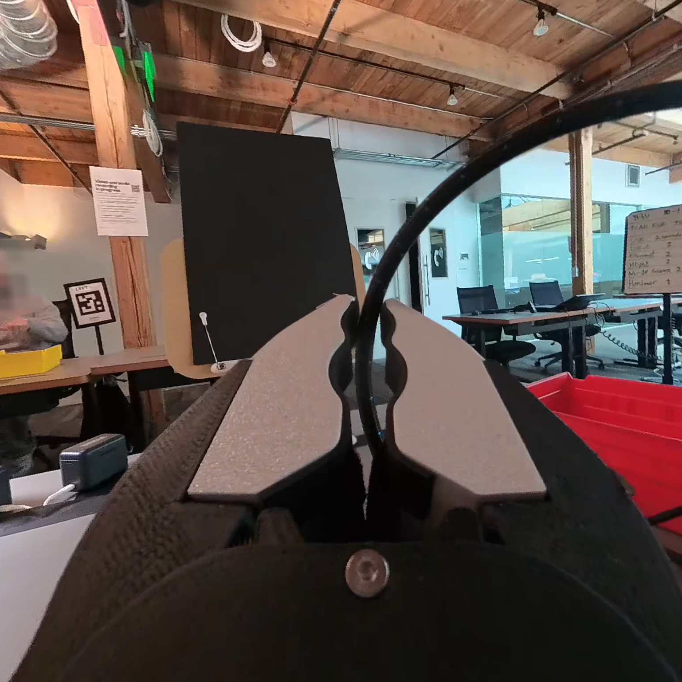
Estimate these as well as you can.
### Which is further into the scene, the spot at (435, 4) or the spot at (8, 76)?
The spot at (8, 76).

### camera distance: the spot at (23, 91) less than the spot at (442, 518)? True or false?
False.

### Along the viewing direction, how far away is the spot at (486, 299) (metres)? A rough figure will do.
3.3 meters.

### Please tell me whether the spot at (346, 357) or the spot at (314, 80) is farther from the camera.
The spot at (314, 80).

